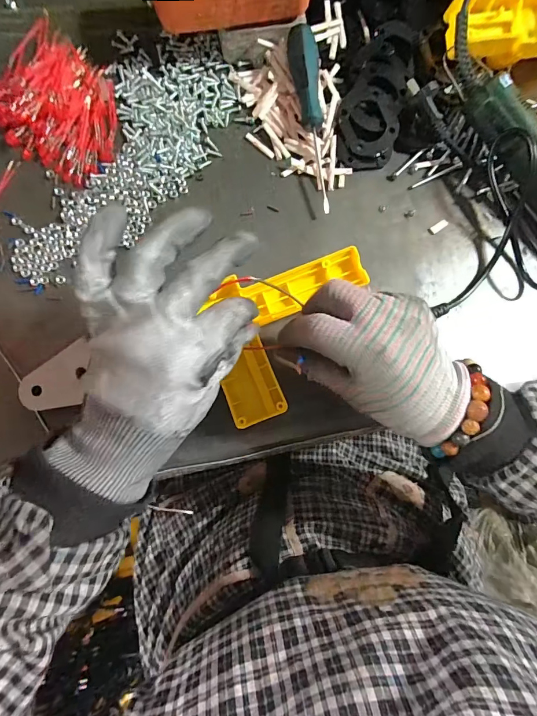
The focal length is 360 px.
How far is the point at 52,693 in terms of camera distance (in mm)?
704

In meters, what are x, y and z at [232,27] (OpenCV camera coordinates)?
(-0.030, -0.276, 0.304)

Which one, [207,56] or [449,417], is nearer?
[449,417]

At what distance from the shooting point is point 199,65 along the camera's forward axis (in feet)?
1.10

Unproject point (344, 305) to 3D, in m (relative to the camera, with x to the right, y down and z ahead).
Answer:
(0.044, -0.031, 0.213)

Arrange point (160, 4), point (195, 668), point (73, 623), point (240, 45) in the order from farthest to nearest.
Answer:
point (73, 623)
point (240, 45)
point (160, 4)
point (195, 668)

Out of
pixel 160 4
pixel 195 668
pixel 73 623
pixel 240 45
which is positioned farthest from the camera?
pixel 73 623

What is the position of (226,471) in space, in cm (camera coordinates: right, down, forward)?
(-5.1, 13.8, 44.2)

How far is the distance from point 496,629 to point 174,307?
0.23 meters

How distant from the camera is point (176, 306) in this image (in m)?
0.19

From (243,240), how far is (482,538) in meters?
0.90

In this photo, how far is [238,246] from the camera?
0.672 ft

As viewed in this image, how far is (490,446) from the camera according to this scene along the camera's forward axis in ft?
0.74

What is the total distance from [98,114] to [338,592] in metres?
0.41

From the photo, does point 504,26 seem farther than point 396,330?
Yes

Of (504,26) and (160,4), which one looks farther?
(504,26)

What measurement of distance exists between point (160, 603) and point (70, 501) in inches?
9.54

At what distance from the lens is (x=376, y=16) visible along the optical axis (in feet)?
1.14

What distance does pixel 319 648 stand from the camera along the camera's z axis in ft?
0.60

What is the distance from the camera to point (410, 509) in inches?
16.60

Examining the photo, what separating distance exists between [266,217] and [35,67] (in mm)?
231

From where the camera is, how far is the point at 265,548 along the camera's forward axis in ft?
1.06

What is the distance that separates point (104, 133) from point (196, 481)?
0.37m
